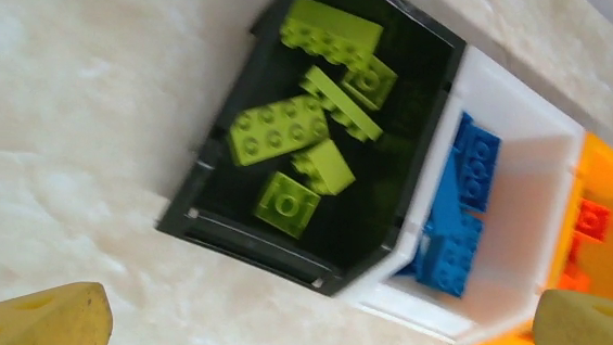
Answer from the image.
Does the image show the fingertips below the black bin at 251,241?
Yes.
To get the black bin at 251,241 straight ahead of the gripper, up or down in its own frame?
It's down.
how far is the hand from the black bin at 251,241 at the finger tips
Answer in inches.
I estimate 6.3 in.
